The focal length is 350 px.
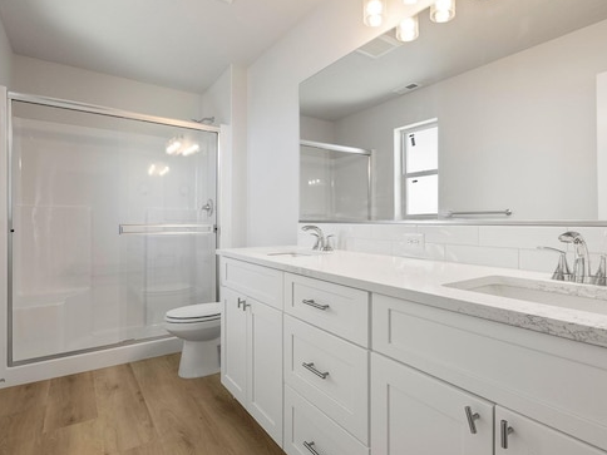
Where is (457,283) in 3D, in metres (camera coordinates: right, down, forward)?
(0.42, 0.15, 0.93)

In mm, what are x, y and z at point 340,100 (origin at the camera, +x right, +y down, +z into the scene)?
(217, -720, 1994)

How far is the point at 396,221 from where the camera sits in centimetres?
165

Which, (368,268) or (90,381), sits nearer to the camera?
(368,268)

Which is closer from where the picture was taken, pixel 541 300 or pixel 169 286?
pixel 541 300

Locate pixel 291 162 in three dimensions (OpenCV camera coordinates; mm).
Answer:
(-69, -437, 2381)

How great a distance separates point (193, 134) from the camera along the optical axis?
316 centimetres

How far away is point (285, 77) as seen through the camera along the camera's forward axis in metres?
2.50

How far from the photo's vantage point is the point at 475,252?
1269 millimetres

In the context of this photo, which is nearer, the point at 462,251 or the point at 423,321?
the point at 423,321

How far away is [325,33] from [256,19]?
0.53m

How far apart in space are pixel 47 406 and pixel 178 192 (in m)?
1.70

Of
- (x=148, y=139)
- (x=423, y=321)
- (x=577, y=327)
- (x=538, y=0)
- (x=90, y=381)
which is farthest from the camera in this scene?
(x=148, y=139)

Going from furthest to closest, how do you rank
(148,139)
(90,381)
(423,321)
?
(148,139) → (90,381) → (423,321)

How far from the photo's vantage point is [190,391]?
213 centimetres

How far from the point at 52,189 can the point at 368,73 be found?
2.46 m

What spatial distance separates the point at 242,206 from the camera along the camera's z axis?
309 centimetres

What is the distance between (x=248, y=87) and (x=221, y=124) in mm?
396

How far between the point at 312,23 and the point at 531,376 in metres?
2.27

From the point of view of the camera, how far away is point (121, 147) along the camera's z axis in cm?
303

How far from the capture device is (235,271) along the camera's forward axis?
184 centimetres

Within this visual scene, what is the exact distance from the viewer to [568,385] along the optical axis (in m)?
0.55

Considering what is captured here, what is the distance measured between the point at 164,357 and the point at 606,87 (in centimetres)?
292
